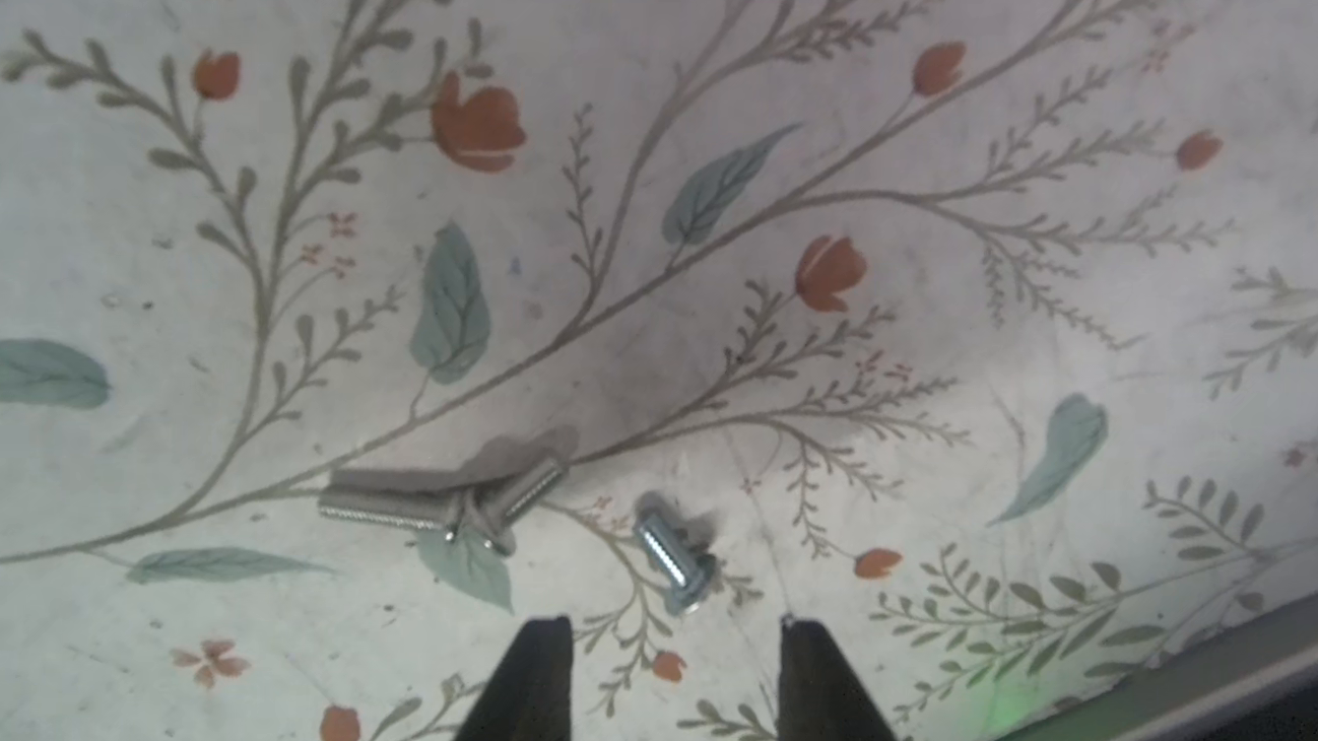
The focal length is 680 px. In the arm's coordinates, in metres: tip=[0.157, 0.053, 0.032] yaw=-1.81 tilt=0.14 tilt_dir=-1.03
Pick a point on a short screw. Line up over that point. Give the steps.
Short screw: pixel (676, 558)
Going straight down, the gripper lands at: (662, 545)
Gap right in the image ≈ 0.003 m
Gap up in the image ≈ -0.002 m
Image right, in the arm's axes = (cos(yaw), sin(yaw)) = (cos(-1.81), sin(-1.81)) = (-0.237, -0.972)
Image up, in the arm's axes = (-sin(yaw), cos(yaw)) = (0.972, -0.237)
Move = gap right × image right + gap up × image up = 0.003 × (-0.237, -0.972) + (-0.002) × (0.972, -0.237) = (-0.003, -0.002) m
New position = tip + move = (0.157, 0.053) + (-0.003, -0.002) = (0.154, 0.051) m
Length of the move = √((-0.003)² + (-0.002)²) = 0.004 m
Lined up before the move (within 0.02 m)? 0.004 < 0.02, so yes
